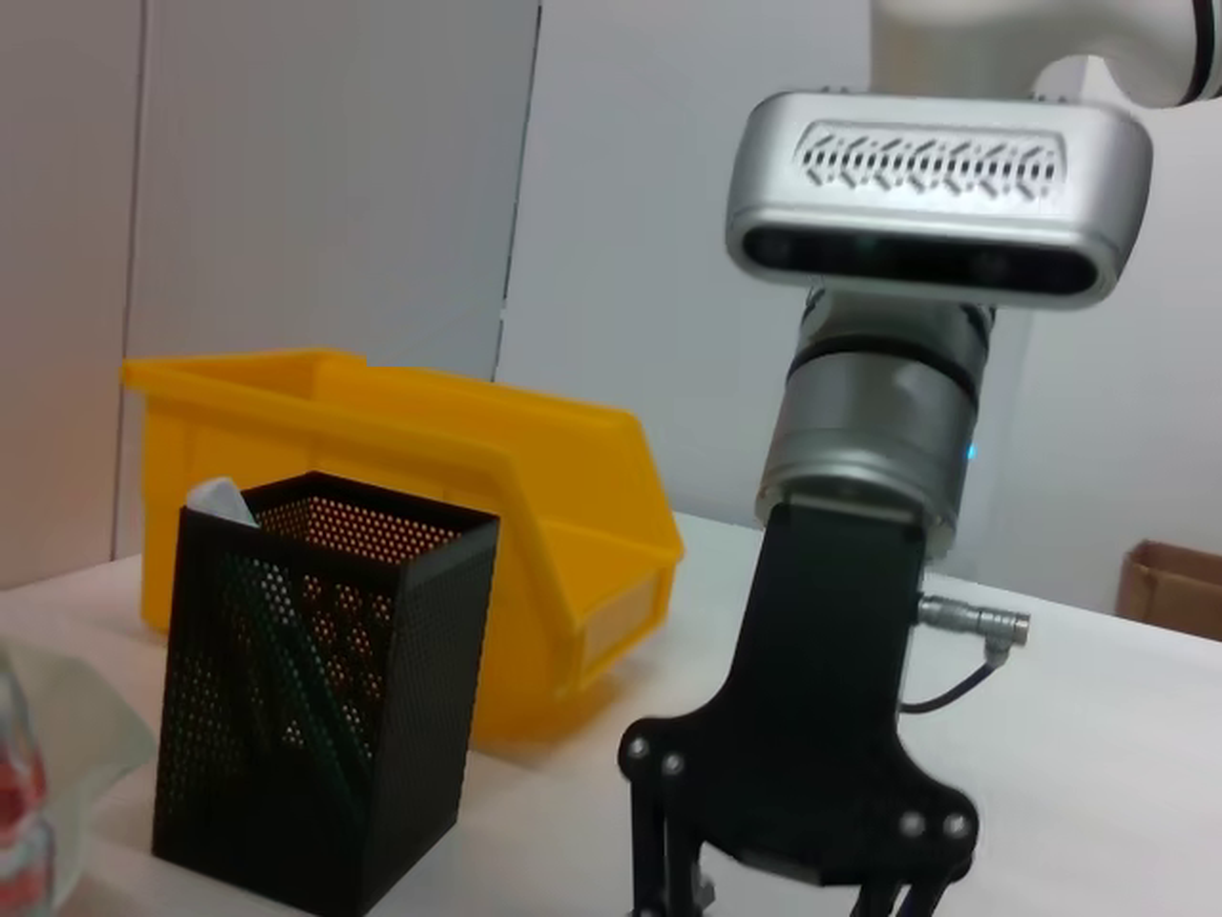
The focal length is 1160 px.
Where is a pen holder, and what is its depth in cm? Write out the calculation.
Location: (316, 767)
Edges: (165, 675), (472, 714)
Size in the image = sqrt((472 - 165)^2 + (714 - 675)^2) = 309 px
Actual size: about 9.6 cm
Depth = focal length * actual size / size in the image = 1160 * 9.6 / 309 = 36.0 cm
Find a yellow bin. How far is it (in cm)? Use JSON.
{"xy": [518, 518], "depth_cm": 42.9}
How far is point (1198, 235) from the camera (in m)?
2.364
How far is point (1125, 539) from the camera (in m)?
2.507
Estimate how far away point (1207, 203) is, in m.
2.349
